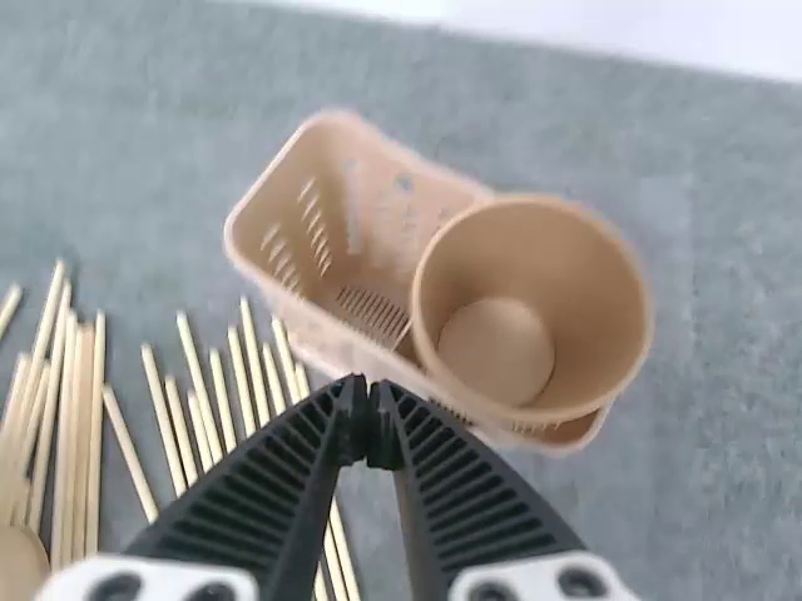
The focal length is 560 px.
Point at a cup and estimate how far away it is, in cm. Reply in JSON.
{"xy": [533, 318], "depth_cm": 25.2}
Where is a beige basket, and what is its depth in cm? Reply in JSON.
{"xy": [332, 231], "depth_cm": 30.9}
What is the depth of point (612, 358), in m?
0.192
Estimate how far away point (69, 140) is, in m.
0.377
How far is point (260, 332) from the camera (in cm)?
35.0
